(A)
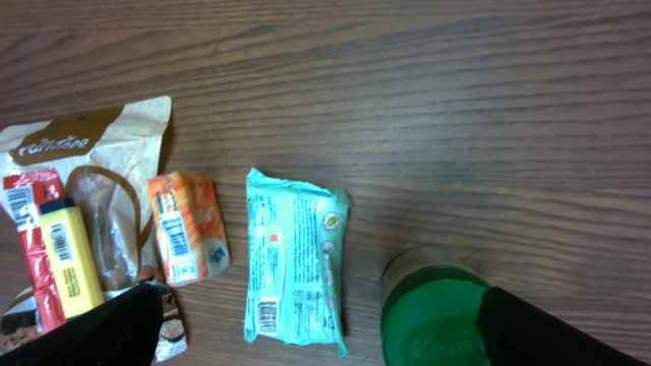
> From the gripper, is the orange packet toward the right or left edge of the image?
left
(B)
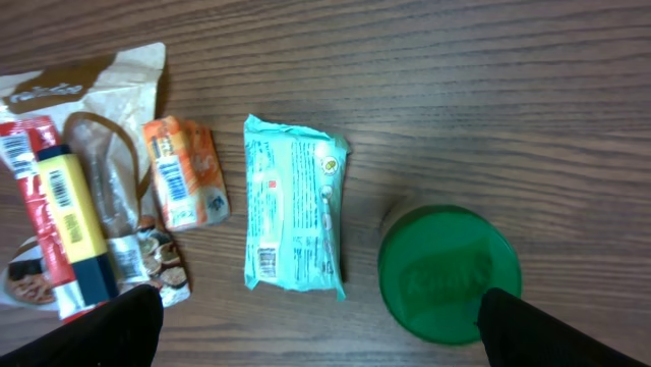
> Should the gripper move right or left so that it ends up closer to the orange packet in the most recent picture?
left
